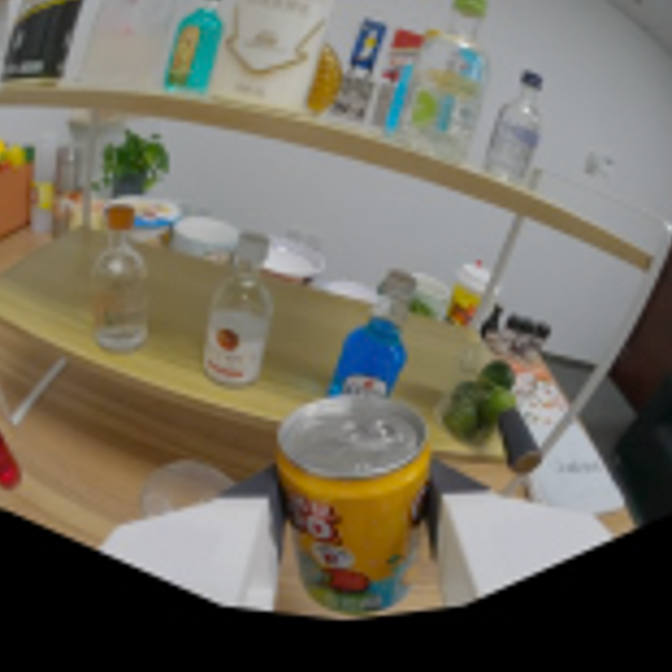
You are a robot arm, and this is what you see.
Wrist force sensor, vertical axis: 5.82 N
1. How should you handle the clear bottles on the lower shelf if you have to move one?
Grip gently and keep it upright.
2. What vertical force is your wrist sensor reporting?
5.82 N
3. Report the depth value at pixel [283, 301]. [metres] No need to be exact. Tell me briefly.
Around 0.36 metres.
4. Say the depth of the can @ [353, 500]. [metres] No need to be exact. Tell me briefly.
Roughly 0.10 metres.
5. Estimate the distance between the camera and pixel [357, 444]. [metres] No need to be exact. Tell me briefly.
Looks like 0.11 metres.
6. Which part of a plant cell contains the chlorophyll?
The chloroplasts.
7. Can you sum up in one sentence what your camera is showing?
My gripper is holding a yellow drink can over a wooden surface, in front of a two-level rack of bottles, with bowls, a green plant and other items behind.
